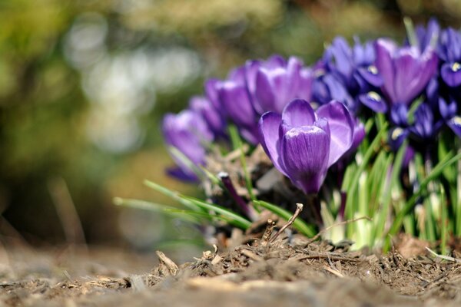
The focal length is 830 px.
- In this picture, how far from the camera is the narrow grass blade at [359, 172]? Report lengths in millimetres.
- The camera is 422 mm from the narrow grass blade at [359, 172].
- How far is the spot at pixel [378, 186] from where the picture was taken? Report lengths in millimetres.
- The depth is 438 mm.
- From the camera, how far is the green leaf at [201, 206]? Report lengths in millimetres.
- Roughly 436 mm from the viewpoint.
- Which is nearer to us in this shot, the opening crocus bloom at [306, 140] or the spot at pixel [301, 87]?
- The nearer one is the opening crocus bloom at [306, 140].
